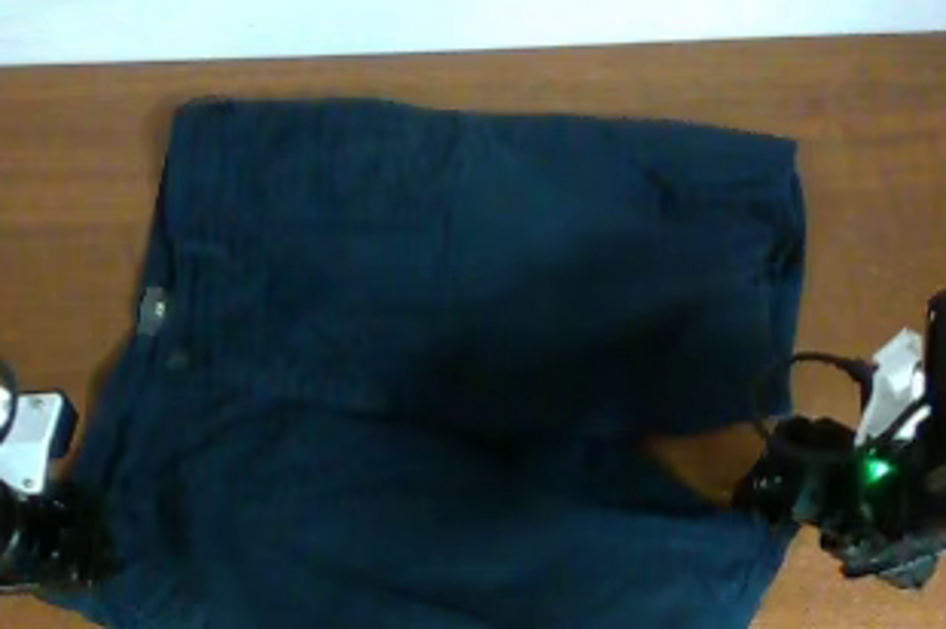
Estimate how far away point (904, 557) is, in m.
0.821
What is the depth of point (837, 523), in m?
0.809
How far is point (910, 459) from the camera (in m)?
0.762
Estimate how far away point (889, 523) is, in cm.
78.1
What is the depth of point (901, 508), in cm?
76.5
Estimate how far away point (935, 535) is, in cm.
77.3
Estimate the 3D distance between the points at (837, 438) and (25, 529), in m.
0.481
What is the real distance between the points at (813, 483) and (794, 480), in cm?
2.1
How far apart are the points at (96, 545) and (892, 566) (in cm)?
47.9
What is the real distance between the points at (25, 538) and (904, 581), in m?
0.528
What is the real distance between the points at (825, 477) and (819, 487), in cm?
0.7
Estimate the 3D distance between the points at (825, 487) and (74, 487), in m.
0.445
